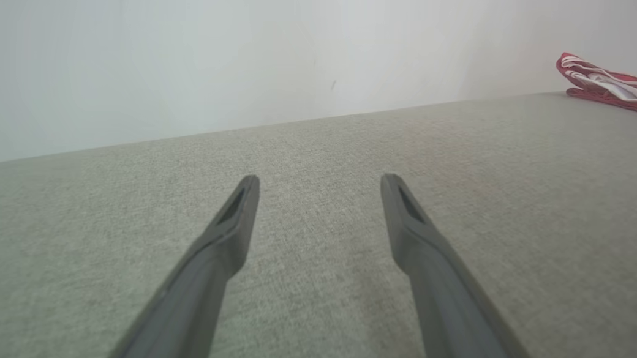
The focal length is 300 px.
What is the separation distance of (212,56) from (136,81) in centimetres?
9.9

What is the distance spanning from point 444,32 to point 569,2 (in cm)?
35.0

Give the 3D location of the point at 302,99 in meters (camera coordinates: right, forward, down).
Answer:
(-0.026, 0.473, -0.127)

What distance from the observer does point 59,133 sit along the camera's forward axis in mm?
356

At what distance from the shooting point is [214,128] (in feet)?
1.426

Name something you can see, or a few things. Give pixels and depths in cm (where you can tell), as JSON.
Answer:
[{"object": "garment", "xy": [628, 86]}, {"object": "white wall", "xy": [230, 34], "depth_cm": 38.6}]

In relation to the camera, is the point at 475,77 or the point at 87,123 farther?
the point at 475,77

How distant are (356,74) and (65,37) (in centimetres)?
38.7

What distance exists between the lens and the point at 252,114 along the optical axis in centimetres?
45.0

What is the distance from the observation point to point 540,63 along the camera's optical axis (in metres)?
0.667

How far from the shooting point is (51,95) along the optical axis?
0.336 metres

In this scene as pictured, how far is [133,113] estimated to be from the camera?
382mm

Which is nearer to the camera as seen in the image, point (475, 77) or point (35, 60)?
point (35, 60)

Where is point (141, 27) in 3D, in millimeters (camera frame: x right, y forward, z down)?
(-210, 342, -180)

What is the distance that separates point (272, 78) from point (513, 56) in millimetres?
529

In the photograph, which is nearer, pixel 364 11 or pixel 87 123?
pixel 87 123

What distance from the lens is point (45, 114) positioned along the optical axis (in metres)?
0.341

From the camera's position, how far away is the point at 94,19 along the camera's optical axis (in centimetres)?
32.0
